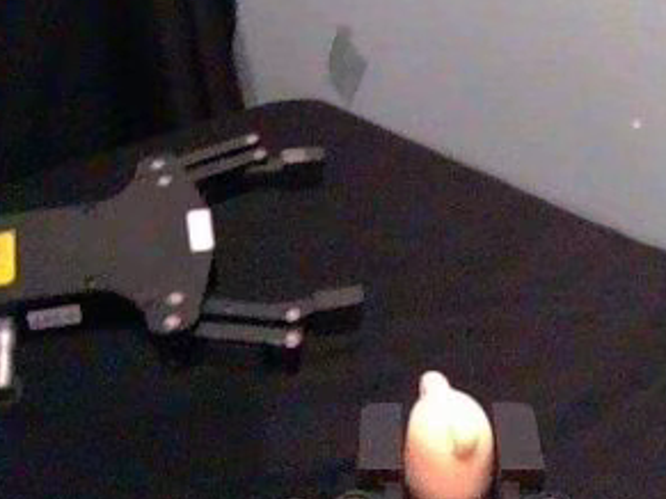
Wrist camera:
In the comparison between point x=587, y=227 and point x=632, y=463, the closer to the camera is point x=632, y=463.
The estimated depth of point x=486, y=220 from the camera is 24 inches.
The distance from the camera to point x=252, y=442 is 18 inches.
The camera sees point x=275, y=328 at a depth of 13 inches.
